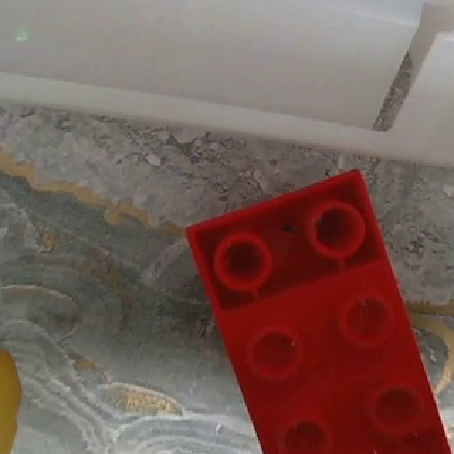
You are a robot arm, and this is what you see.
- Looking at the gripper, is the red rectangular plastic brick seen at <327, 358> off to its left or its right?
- Confirmed: right.
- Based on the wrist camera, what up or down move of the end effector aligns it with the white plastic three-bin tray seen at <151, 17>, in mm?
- Around 59 millimeters up, I think.
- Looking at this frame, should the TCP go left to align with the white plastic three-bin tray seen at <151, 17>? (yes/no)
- yes
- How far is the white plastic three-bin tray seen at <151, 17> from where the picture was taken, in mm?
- I'd estimate 69 millimeters.
